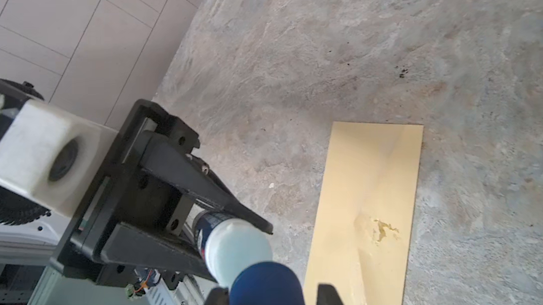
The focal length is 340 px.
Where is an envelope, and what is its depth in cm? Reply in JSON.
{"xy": [364, 214], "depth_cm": 37.4}
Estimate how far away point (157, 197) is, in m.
0.215
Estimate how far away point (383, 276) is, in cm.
34.3
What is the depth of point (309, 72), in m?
0.497
